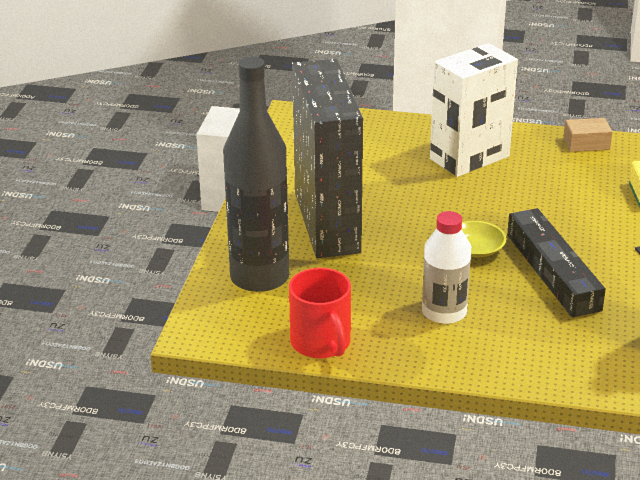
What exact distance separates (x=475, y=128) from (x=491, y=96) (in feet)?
0.163

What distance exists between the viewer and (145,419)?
2857mm

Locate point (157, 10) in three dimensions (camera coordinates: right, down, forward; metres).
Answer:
(-0.503, -0.710, 4.150)

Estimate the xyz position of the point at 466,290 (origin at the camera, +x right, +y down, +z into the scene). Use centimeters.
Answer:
(17.7, 6.1, 161.7)

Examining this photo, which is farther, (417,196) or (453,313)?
(417,196)

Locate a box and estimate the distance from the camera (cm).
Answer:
(328, 157), 166.0 cm

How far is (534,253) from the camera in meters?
1.708

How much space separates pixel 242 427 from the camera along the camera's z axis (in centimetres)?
283.5

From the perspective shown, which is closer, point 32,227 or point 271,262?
point 271,262

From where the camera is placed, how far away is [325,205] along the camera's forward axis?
1.699 metres

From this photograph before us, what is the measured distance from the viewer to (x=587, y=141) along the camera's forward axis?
195.3cm

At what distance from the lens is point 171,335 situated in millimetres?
1613

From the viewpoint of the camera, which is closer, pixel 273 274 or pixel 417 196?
pixel 273 274

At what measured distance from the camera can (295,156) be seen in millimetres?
1827

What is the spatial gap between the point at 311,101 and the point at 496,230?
0.306 m

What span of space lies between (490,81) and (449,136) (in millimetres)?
97

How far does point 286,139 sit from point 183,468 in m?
0.988

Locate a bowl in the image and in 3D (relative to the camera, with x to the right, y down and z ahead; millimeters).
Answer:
(483, 237), at (216, -3, 1773)

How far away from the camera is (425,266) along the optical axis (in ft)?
5.264
